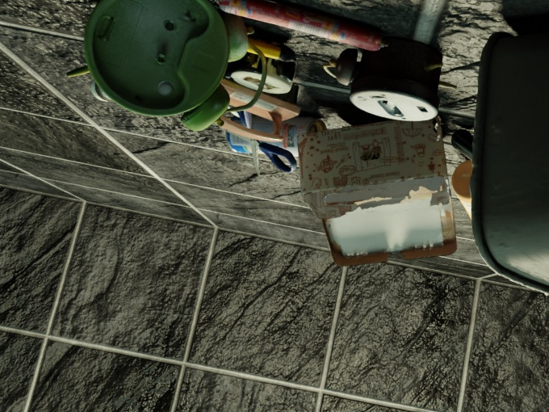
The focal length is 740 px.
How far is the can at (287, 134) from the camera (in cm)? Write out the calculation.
Endpoints: (225, 122), (324, 130)
Physical size ~ 13.2 cm
Size in pixels = sqrt((324 - 225)**2 + (130 - 122)**2) = 99 px
Depth = focal length * physical size / size in pixels = 740 * 13.2 / 99 = 98.7 cm
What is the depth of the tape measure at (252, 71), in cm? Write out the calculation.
Endpoints: (227, 70), (293, 80)
Physical size ~ 6.8 cm
Size in pixels = sqrt((293 - 227)**2 + (80 - 70)**2) = 67 px
Depth = focal length * physical size / size in pixels = 740 * 6.8 / 67 = 75.1 cm
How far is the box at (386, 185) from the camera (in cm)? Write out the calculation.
Endpoints: (302, 193), (451, 193)
Physical size ~ 19.3 cm
Size in pixels = 451 - 302 = 149 px
Depth = focal length * physical size / size in pixels = 740 * 19.3 / 149 = 95.9 cm
